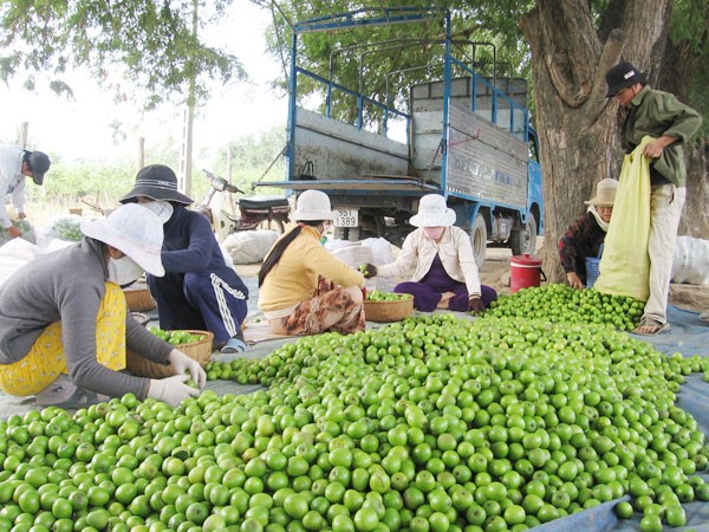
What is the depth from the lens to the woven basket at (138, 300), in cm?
562.5
